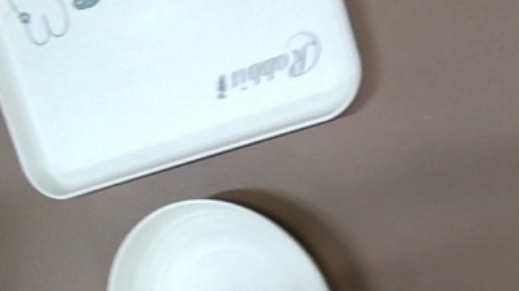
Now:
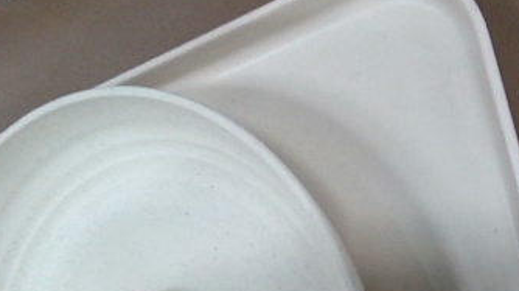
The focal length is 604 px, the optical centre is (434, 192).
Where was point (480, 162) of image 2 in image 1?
out of view
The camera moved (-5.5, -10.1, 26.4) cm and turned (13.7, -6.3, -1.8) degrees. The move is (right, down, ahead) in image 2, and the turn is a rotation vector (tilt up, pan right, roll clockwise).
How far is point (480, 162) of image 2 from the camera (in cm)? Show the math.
In image 1: out of view, so can't triangulate
Depth by eye ≈ 16.7 cm
